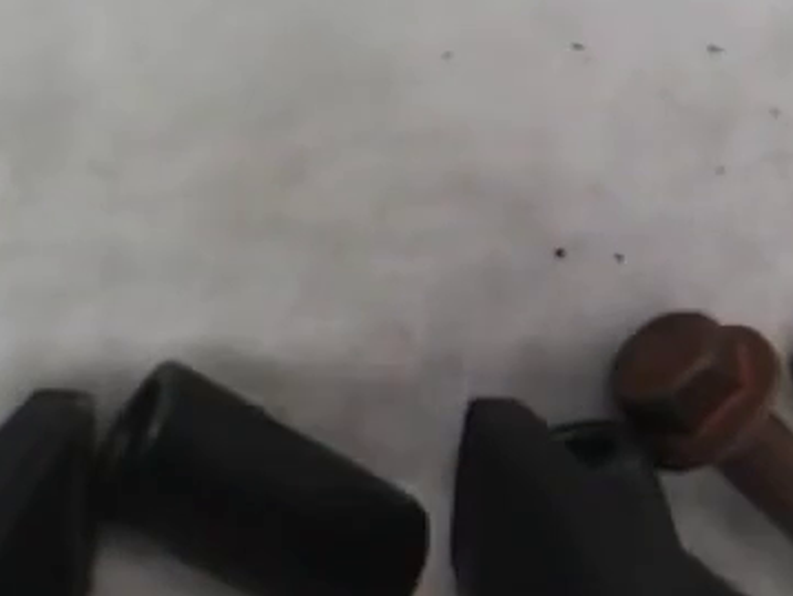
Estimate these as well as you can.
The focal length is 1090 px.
<question>How long does the black sleeve measure from end to end (millimeters)? Use a full sentence.</question>
<answer>Lengthwise, the black sleeve comes in at around 36 millimetres.</answer>
<question>Edge to edge, how wide is the black sleeve (millimeters)? Use a full sentence.</question>
<answer>To grasp the black sleeve, the gripper must open about 17 millimetres.</answer>
<question>What's the distance from my viewpoint to the bolt (millimeters)? Use a full sentence.</question>
<answer>The camera is separated from the bolt by 122 millimetres.</answer>
<question>Estimate the camera's range to the black sleeve. In millimeters, please. Use a full sentence.</question>
<answer>The black sleeve is at a depth of 110 millimetres.</answer>
<question>Range to the white cloth (millimeters)? Use a full sentence.</question>
<answer>Relative to the camera, the white cloth sits at a depth of 122 millimetres.</answer>
